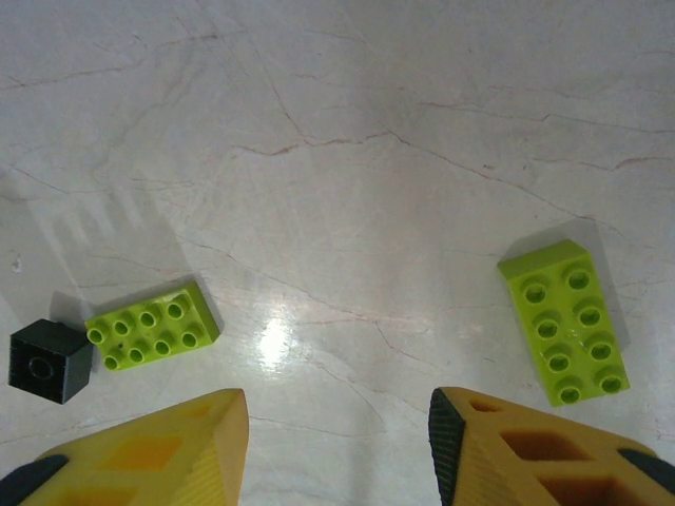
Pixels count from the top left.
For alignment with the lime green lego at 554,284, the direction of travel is right.
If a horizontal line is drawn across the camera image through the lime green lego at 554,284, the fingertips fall below it.
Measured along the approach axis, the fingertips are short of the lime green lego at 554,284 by 7.2 centimeters.
